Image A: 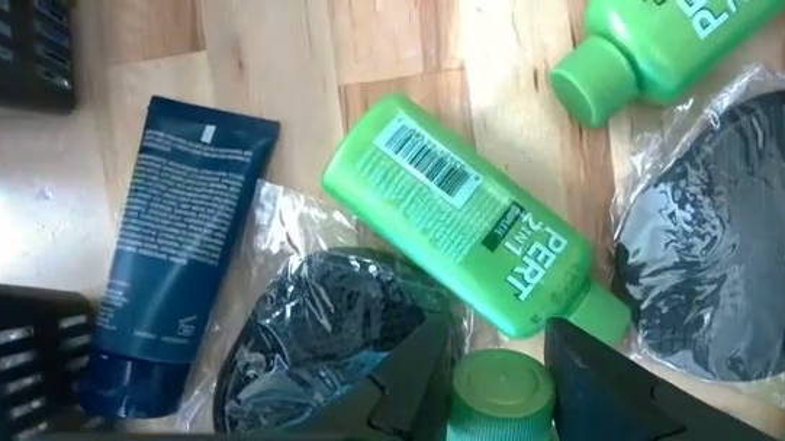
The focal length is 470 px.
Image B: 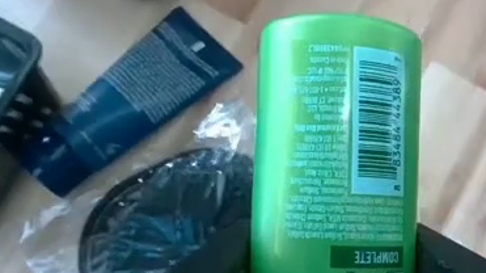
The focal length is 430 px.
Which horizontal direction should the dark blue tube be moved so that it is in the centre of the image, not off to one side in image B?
right
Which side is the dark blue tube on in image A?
left
